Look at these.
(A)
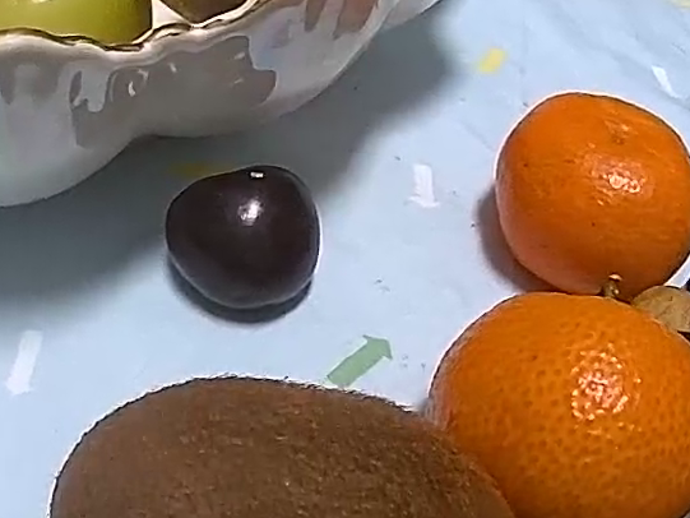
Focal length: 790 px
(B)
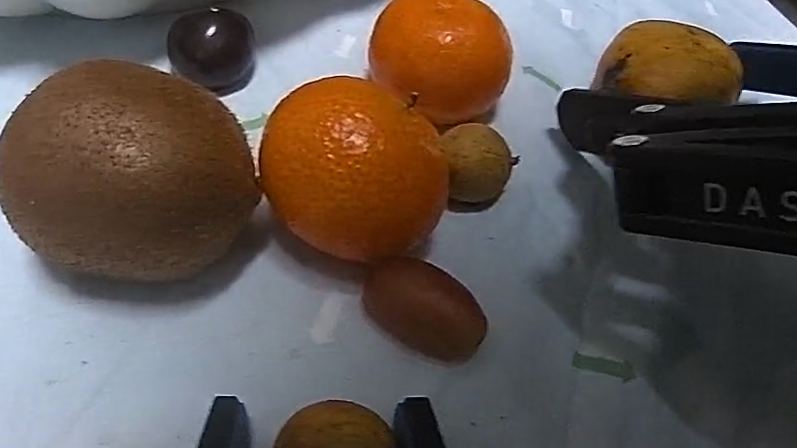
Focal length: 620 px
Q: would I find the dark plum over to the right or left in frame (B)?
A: Left.
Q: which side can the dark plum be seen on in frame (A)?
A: Left.
